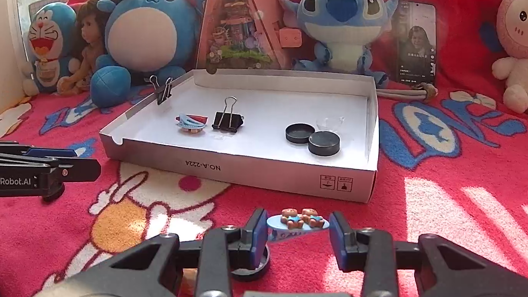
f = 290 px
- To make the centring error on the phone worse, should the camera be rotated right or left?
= left
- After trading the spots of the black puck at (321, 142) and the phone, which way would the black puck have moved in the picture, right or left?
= right
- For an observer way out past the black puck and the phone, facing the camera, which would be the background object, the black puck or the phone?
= the black puck
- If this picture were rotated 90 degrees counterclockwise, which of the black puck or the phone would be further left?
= the phone
